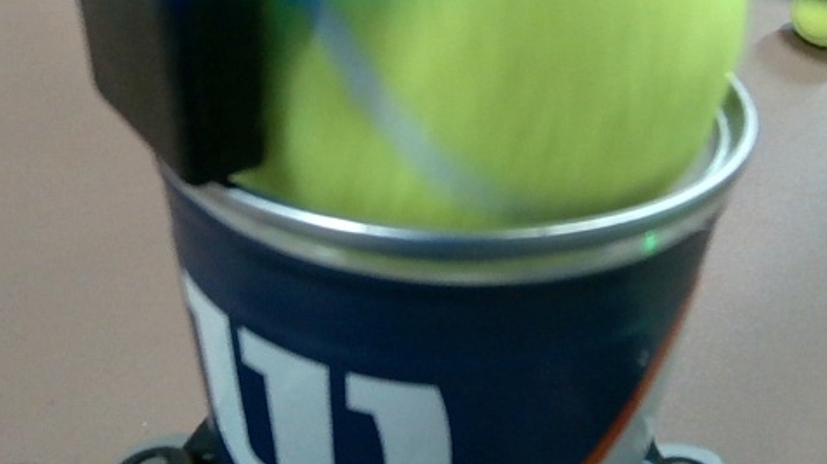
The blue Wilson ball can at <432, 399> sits 3.9 inches from the gripper's fingertips.
